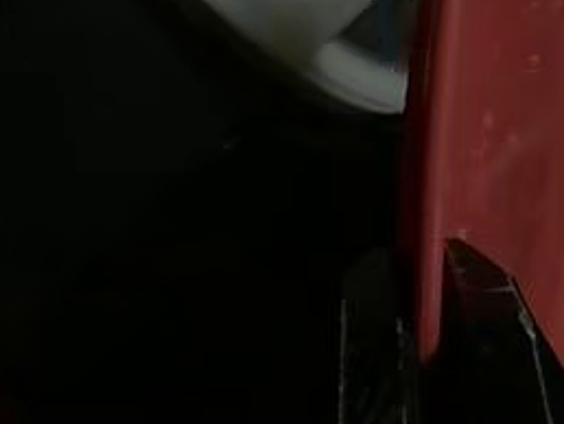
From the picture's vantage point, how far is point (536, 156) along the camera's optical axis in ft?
0.641

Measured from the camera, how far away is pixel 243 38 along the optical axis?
353mm

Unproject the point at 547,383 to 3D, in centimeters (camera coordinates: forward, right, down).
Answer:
(7.7, 2.3, 1.5)

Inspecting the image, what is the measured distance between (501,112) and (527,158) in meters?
0.024

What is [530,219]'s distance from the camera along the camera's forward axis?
201mm

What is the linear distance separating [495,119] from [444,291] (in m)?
0.087

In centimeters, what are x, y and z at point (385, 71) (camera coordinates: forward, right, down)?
(40.1, 4.7, -6.4)

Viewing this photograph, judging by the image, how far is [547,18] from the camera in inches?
7.29

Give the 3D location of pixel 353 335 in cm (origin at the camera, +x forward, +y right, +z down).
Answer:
(8.4, 0.7, 1.1)

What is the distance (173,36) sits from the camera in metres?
0.335

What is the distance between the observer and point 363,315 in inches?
3.39

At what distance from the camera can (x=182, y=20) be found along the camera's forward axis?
0.342 m

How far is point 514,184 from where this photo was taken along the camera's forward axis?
18.6 centimetres

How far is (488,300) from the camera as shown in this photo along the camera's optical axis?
84 millimetres
